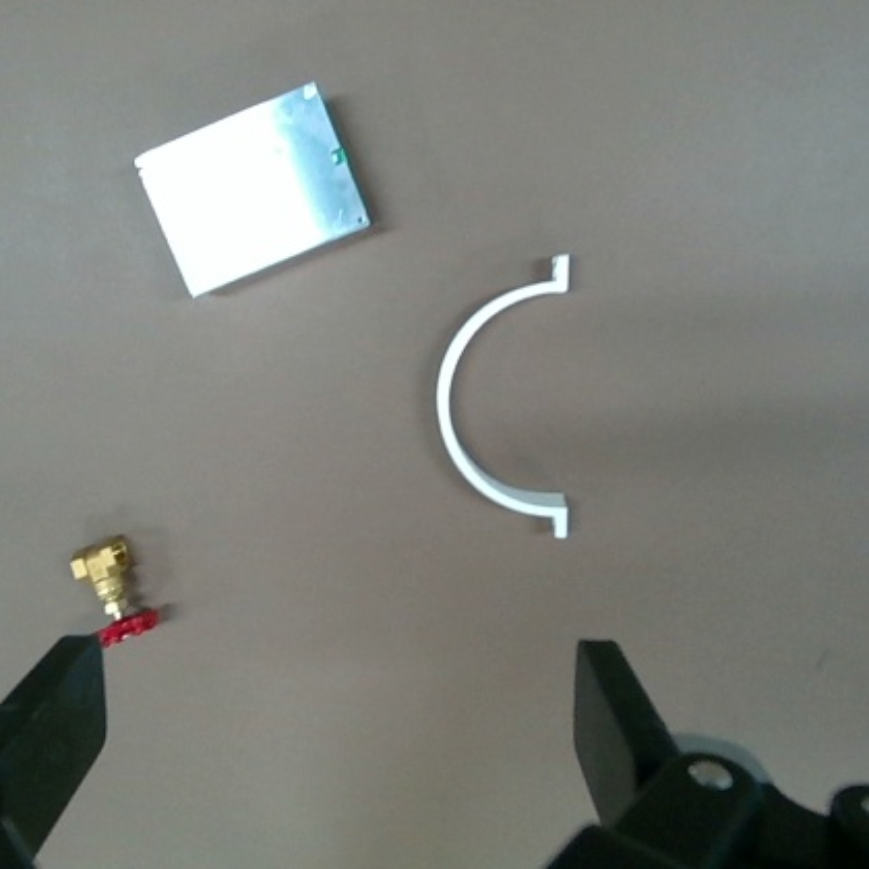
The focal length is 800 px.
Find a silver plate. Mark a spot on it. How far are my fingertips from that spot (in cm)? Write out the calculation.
Where the fingertips would meet: at (339, 684), depth ≈ 16.4 cm
Silver plate: at (251, 191), depth ≈ 53.1 cm
Forward = object depth - fingertip depth = 53.1 - 16.4 = 36.7 cm
Right of the fingertips ≈ -8.1 cm
Down from the fingertips ≈ -18.8 cm
Straight-line distance = √(forward² + right² + down²) = √(36.7² + (-8.1)² + (-18.8)²) = 42.0 cm
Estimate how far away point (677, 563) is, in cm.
59.9
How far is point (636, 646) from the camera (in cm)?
61.0
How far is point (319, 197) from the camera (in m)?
0.530
